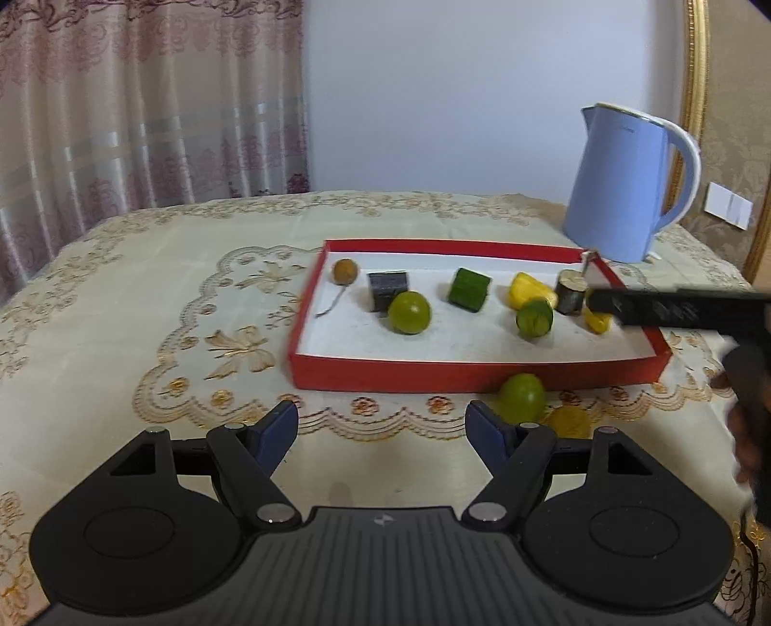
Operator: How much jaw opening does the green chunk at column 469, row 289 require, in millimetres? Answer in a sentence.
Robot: The width across the green chunk at column 469, row 289 works out to 34 millimetres.
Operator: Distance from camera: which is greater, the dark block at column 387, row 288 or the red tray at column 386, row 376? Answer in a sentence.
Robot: Ranking the dark block at column 387, row 288 and the red tray at column 386, row 376 by depth, the farther comes out as the dark block.
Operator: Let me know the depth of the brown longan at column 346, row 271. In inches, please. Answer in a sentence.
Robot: The estimated depth of the brown longan at column 346, row 271 from the camera is 13.9 inches.
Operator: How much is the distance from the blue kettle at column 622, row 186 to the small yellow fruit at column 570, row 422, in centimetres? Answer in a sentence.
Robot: The Euclidean distance from the blue kettle at column 622, row 186 to the small yellow fruit at column 570, row 422 measures 39.1 centimetres.
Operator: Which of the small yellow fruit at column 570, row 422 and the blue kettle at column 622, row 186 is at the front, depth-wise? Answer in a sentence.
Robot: In this photo, of the small yellow fruit at column 570, row 422 and the blue kettle at column 622, row 186, the one closer to the camera is the small yellow fruit.
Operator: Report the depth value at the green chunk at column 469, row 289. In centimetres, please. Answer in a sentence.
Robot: The green chunk at column 469, row 289 appears at a camera distance of 31.8 centimetres.
